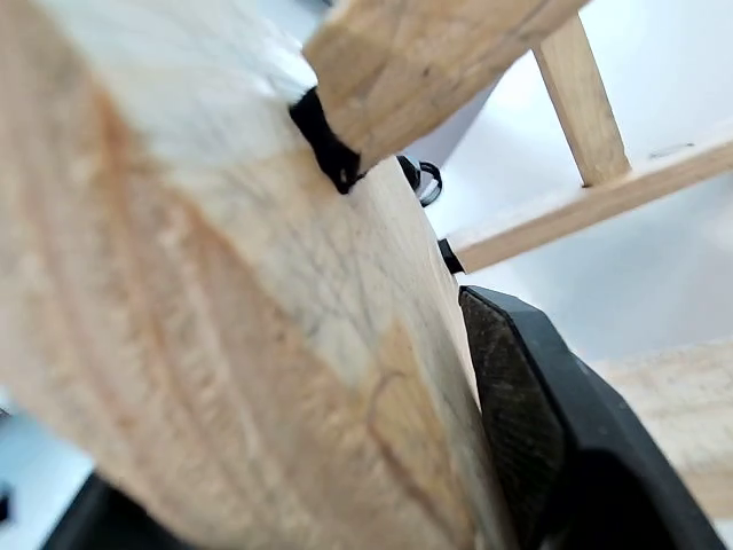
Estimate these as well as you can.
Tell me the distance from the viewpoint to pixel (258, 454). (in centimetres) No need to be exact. 5
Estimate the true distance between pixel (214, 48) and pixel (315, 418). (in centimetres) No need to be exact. 6
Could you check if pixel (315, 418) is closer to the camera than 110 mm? yep
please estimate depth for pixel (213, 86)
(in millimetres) 55
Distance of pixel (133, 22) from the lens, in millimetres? 47
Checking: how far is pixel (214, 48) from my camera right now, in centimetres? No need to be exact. 6
